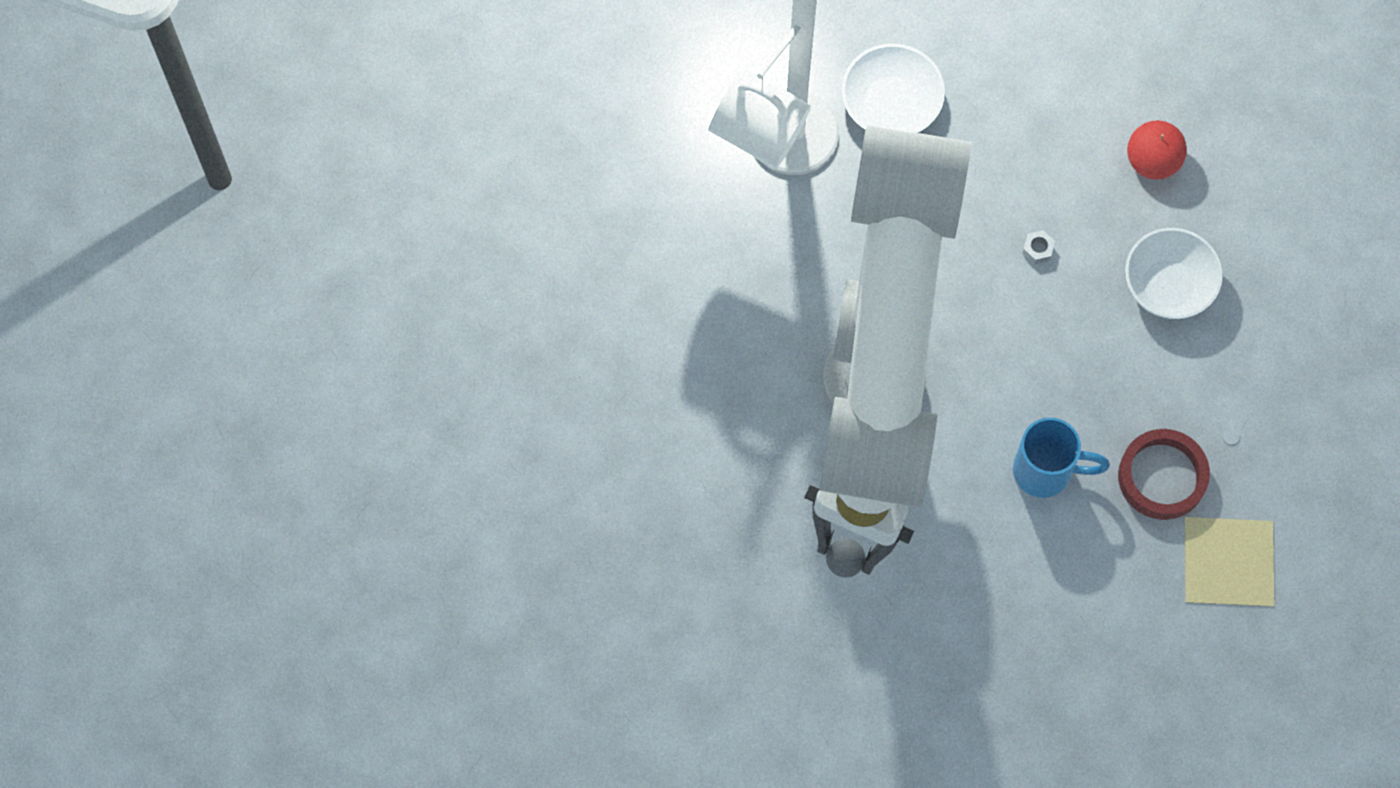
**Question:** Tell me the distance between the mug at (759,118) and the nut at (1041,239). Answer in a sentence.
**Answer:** The distance is about 1.4 feet.

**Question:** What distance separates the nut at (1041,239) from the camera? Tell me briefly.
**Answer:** About 10.8 feet.

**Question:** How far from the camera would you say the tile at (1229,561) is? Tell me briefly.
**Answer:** Depth: 10.4 feet.

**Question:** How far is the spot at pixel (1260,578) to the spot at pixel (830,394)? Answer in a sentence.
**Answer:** I'd say 1.7 feet.

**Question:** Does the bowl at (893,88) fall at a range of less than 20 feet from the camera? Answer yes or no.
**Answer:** Yes

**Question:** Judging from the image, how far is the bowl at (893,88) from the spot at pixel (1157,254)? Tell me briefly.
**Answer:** Close to 1.2 feet.

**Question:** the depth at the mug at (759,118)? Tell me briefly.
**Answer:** Close to 10.1 feet.

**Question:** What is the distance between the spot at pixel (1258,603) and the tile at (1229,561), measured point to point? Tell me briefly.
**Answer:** Roughly 0.2 feet.

